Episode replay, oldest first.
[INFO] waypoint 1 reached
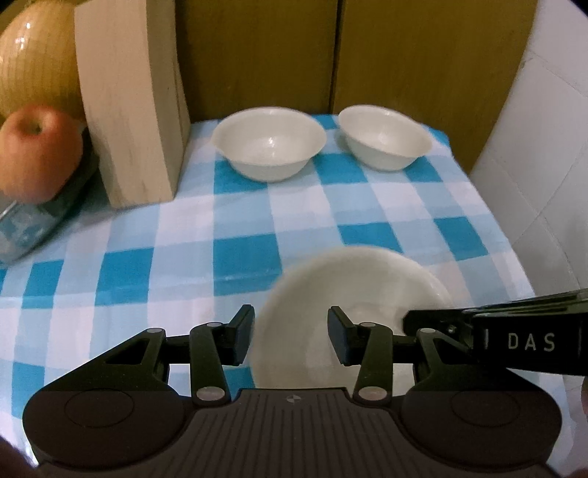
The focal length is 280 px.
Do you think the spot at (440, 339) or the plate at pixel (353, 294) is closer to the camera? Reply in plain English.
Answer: The spot at (440, 339) is nearer the lens.
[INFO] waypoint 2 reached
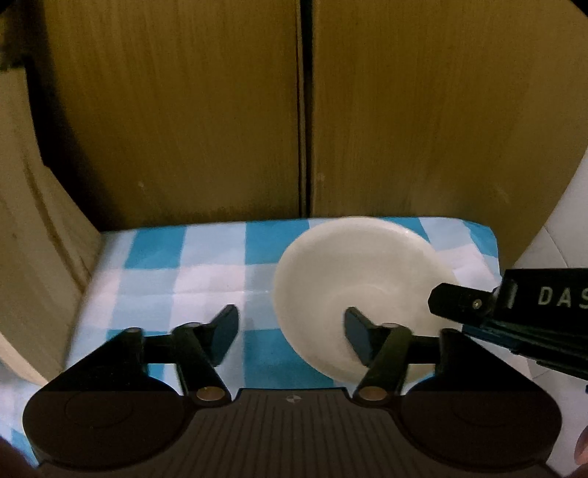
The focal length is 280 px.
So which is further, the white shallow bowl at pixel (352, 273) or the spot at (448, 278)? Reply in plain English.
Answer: The farther one is the white shallow bowl at pixel (352, 273).
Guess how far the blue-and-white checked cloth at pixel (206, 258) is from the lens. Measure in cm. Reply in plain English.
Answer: That's 21.5 cm.
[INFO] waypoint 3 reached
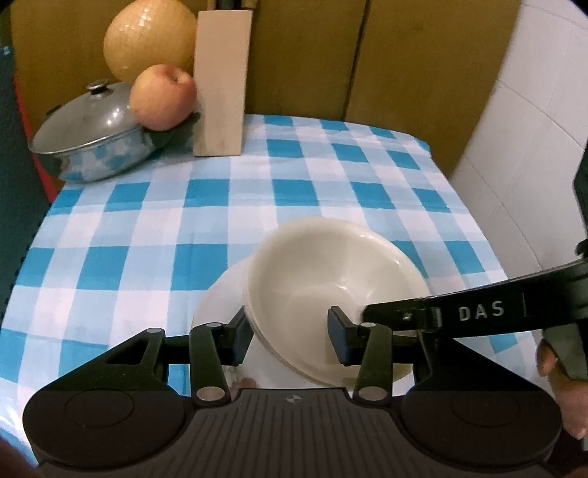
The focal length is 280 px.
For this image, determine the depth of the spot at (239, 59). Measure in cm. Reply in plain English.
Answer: Looks like 29.1 cm.
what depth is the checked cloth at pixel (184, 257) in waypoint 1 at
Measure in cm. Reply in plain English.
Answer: It's roughly 21.8 cm from the lens.
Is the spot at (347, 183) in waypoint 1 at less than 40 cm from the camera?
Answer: Yes
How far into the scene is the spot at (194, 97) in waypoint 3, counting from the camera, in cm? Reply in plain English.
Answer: It's about 27.1 cm away.
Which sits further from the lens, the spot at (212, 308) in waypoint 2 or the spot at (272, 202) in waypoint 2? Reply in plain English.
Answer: The spot at (272, 202) in waypoint 2 is deeper.
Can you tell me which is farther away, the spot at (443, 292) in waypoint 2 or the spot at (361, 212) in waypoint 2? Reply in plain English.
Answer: The spot at (361, 212) in waypoint 2 sits farther back.
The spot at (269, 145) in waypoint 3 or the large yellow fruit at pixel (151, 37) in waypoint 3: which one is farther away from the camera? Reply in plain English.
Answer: The spot at (269, 145) in waypoint 3 sits farther back.
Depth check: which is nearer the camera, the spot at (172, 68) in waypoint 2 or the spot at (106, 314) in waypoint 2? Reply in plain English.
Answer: The spot at (172, 68) in waypoint 2 sits closer.
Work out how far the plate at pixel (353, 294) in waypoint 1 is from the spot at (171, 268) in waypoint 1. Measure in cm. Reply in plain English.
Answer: Around 14.5 cm.
